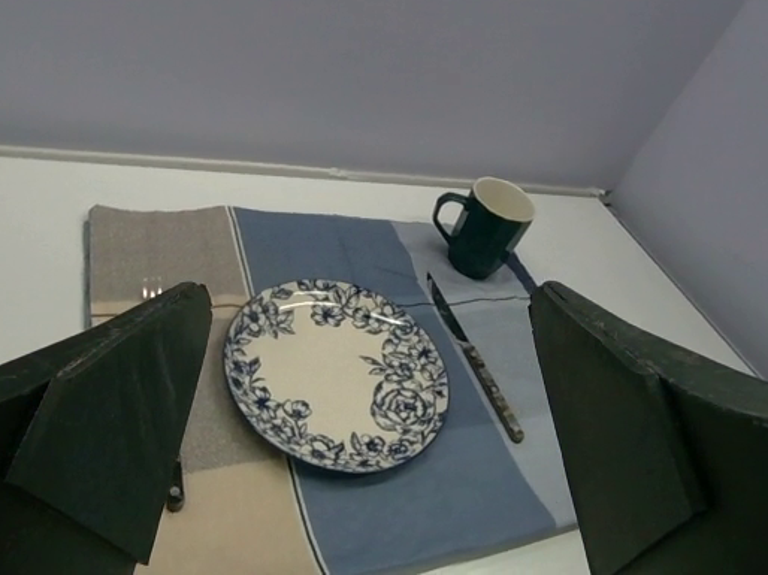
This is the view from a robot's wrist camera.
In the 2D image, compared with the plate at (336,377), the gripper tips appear higher.
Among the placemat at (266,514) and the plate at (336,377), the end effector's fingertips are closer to the placemat.
